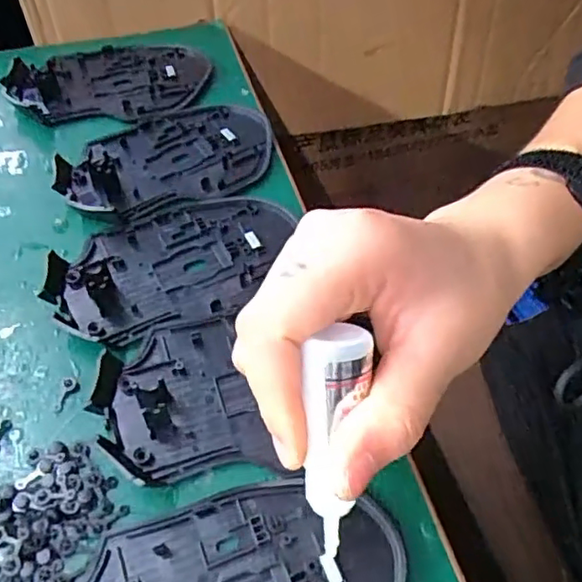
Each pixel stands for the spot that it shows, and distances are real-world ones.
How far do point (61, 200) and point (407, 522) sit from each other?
8.59 inches

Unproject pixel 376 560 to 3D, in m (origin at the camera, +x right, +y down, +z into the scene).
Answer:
(0.029, 0.091, 0.204)

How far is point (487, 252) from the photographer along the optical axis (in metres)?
0.218

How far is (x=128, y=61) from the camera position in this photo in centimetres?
37.7

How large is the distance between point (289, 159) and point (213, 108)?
0.192 meters

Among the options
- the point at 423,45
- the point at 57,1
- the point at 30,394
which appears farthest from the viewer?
the point at 423,45

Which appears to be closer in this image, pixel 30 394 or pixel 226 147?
pixel 30 394

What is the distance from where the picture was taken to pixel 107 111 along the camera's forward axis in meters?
0.350

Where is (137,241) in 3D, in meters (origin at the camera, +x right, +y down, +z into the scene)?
(-0.073, -0.023, 0.287)

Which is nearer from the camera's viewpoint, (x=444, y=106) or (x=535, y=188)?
(x=535, y=188)

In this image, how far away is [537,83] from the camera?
1.699ft

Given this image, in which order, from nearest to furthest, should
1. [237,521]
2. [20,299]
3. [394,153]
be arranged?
[237,521] < [20,299] < [394,153]

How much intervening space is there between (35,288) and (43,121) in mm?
123

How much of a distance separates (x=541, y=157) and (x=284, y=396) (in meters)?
0.193

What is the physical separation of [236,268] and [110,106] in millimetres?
147

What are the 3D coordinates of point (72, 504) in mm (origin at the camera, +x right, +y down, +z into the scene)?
(-76, 74, 211)

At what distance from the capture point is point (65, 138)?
334mm

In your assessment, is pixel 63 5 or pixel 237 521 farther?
pixel 63 5

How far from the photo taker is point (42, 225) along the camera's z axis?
296 mm

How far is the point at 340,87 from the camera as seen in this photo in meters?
0.469

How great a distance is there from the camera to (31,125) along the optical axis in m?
0.343

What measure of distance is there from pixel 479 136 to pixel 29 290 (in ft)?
1.531

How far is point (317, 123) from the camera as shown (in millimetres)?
491
